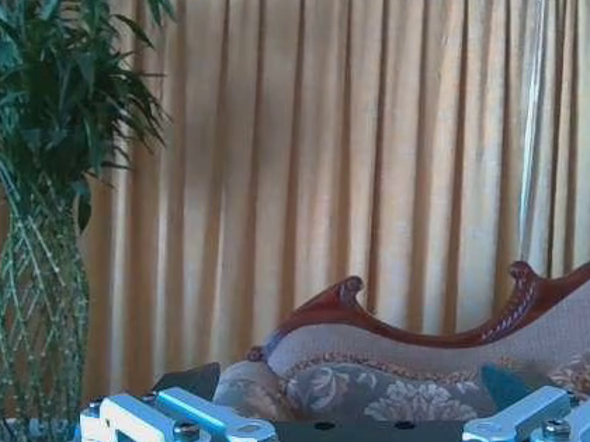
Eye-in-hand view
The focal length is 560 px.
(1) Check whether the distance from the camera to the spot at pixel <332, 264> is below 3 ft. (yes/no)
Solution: No.
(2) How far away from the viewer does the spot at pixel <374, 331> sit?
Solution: 6.0 ft.
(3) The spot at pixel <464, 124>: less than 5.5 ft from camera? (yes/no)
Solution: No.
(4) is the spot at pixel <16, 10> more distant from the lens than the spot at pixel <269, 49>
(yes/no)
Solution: No.
